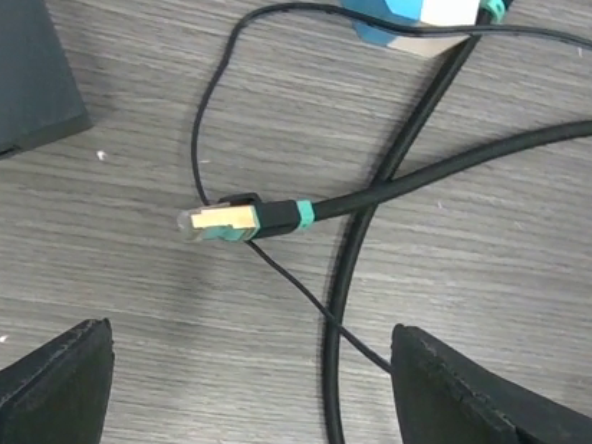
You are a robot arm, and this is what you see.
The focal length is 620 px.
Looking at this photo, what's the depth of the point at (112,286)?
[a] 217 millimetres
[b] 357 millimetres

a

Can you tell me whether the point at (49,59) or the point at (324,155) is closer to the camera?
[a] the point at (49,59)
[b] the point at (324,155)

a

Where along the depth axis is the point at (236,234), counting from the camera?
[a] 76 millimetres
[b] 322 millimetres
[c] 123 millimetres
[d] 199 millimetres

d

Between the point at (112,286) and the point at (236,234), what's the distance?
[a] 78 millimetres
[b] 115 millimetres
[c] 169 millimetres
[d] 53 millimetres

d

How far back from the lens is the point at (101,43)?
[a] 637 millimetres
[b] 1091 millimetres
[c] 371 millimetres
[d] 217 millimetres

d

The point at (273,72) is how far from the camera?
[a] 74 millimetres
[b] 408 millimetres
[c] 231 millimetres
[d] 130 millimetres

c

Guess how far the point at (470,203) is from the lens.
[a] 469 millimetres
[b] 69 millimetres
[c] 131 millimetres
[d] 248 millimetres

d

